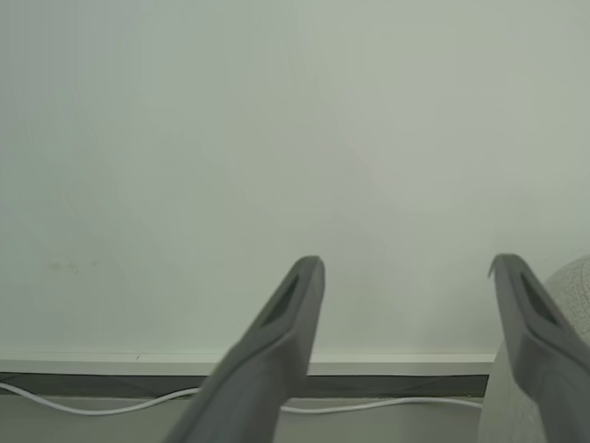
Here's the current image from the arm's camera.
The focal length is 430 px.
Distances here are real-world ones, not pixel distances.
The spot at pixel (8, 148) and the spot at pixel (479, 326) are 480 mm apart.
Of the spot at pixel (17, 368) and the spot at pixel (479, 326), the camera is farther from the spot at pixel (17, 368).
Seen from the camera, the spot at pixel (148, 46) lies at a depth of 369 mm.
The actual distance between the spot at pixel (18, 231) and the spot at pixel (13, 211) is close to 22 mm.
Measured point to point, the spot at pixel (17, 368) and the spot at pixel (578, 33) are 674 mm apart.
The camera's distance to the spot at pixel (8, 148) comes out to 439 mm.
